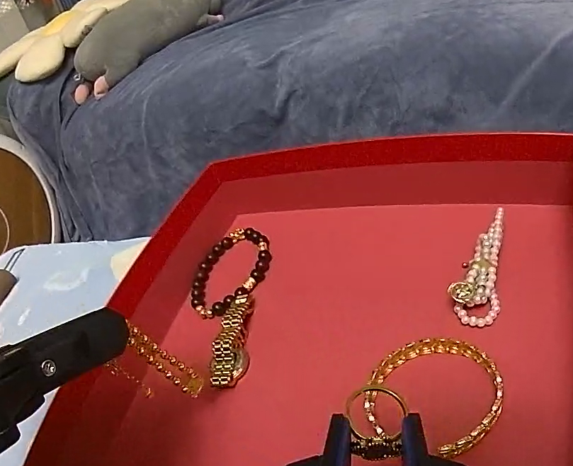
Input: Which is the closer of the two, pixel column 97, row 74 or pixel column 416, row 222?
Output: pixel column 416, row 222
Input: Could you check which is nearer to the camera, pixel column 540, row 392 or pixel column 133, row 370?
Output: pixel column 540, row 392
Input: How far does the camera sit from pixel column 148, row 29? No need to be exact.
Output: 99 centimeters
Input: How far into the scene is pixel column 348, row 410, counting from the camera? No need to be exact.
Output: 17 centimeters
Input: Quick one: depth of pixel column 445, row 253? No need to be exact.
Output: 22 centimeters
